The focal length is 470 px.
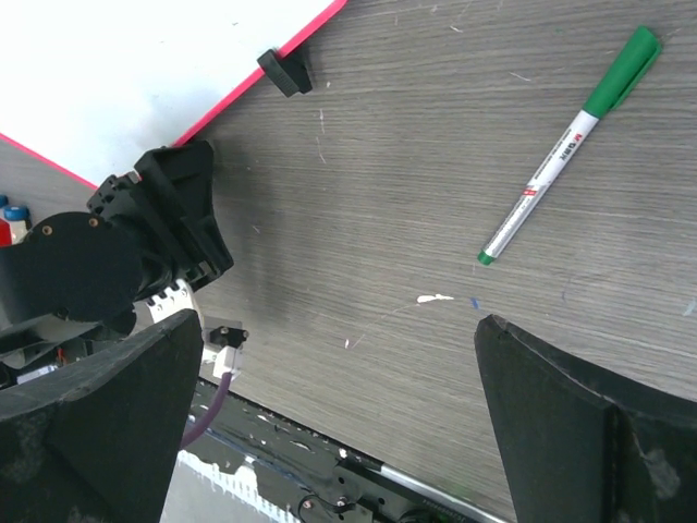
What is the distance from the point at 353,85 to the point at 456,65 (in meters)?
0.073

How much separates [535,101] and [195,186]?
0.249m

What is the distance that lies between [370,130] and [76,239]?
190 mm

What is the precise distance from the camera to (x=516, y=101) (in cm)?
26.3

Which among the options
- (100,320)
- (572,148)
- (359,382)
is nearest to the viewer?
(100,320)

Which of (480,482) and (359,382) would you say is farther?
(359,382)

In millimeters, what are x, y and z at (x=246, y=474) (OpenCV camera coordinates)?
(-108, 226, 494)

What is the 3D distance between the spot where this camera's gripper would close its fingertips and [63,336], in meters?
0.163

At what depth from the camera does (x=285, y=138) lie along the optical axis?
0.362m

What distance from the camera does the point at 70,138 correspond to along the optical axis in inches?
16.08

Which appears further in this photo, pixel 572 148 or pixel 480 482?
pixel 480 482

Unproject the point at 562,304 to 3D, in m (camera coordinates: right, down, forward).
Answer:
(0.125, 0.025, 0.275)

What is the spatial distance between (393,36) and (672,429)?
285 mm

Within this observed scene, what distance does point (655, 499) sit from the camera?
65 millimetres

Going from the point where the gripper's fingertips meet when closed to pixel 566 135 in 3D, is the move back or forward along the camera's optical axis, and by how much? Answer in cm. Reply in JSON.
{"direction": "forward", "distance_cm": 9.5}

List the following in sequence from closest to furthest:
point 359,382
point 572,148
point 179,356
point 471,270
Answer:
1. point 179,356
2. point 572,148
3. point 471,270
4. point 359,382

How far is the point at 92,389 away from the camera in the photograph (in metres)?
0.087

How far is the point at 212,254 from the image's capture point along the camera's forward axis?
338 millimetres

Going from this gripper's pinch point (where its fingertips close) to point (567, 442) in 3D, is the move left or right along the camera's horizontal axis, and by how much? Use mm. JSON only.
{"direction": "right", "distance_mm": 45}

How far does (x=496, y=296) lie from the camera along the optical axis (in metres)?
0.297

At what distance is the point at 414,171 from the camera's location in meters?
0.309

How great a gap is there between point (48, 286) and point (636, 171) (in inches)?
11.35

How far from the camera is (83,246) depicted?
0.742 feet

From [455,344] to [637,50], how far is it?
19.6cm

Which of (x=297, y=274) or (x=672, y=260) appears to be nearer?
(x=672, y=260)

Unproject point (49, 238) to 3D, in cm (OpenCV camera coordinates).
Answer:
(-13.7, -1.1, 21.4)

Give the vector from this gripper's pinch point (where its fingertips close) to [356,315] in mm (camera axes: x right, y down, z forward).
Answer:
(10, 22, 215)
